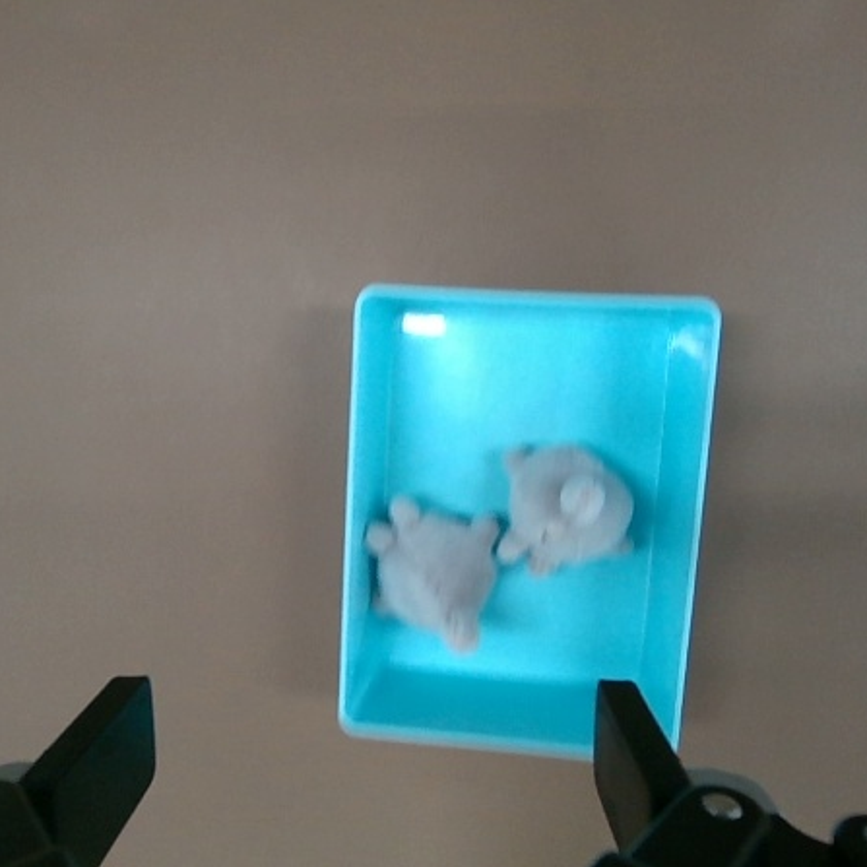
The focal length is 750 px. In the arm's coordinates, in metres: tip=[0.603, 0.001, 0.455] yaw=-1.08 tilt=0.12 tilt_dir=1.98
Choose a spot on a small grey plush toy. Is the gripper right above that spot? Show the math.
Small grey plush toy: pixel (435, 559)
Going straight down, the gripper lands at: (476, 471)
Offset right in the image ≈ -0.028 m
Offset up in the image ≈ -0.058 m
Image right, in the arm's axes = (cos(yaw), sin(yaw)) = (cos(-1.08), sin(-1.08)) = (0.471, -0.882)
Image up, in the arm's axes = (-sin(yaw), cos(yaw)) = (0.882, 0.471)
Move = offset right * image right + offset up * image up = -0.028 * (0.471, -0.882) + (-0.058) * (0.882, 0.471) = (-0.064, -0.003) m
New position = tip + move = (0.603, 0.001) + (-0.064, -0.003) = (0.539, -0.002) m
Length of the move = sqrt((-0.064)^2 + (-0.003)^2) = 0.064 m
Lined up (within 0.02 m)? 0.064 >= 0.02, so no
